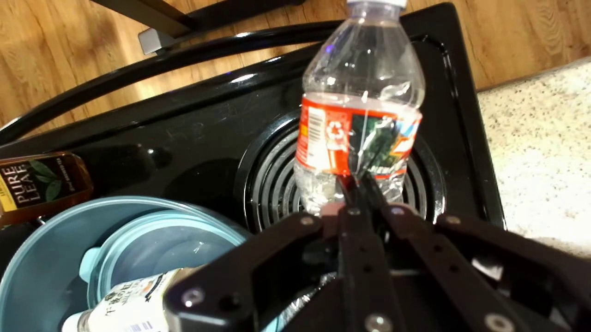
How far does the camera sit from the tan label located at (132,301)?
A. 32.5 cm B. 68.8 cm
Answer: A
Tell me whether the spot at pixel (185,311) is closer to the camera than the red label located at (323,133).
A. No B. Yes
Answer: B
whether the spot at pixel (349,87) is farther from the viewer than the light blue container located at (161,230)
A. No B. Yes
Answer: A
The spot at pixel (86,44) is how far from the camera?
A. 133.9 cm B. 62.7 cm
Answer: A
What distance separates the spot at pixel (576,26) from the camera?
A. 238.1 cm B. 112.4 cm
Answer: B
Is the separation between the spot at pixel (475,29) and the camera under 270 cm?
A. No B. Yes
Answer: B
